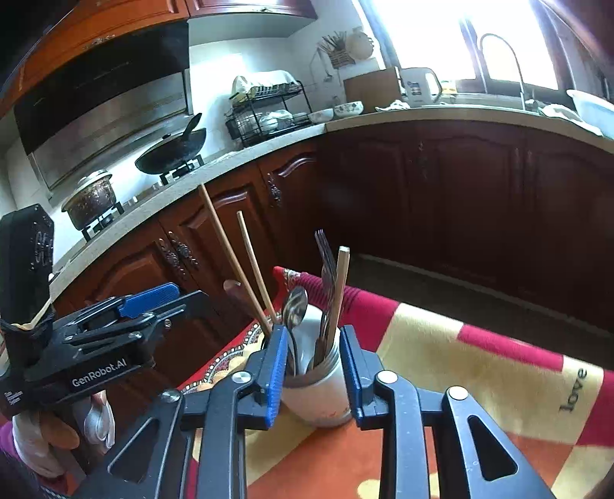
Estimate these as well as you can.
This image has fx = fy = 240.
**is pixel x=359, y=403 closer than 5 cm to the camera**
nope

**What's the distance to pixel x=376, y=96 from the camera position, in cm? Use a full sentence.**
Pixel x=376, y=96 is at a depth of 108.0 cm.

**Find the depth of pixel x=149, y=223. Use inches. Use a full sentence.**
The z-distance from the camera to pixel x=149, y=223 is 22.8 in.

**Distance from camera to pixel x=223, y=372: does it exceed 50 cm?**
nope

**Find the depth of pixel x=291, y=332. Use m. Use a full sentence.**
Pixel x=291, y=332 sits 0.246 m from the camera.

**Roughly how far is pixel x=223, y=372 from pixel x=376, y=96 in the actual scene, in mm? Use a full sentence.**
The actual distance between pixel x=223, y=372 and pixel x=376, y=96 is close to 1518 mm.

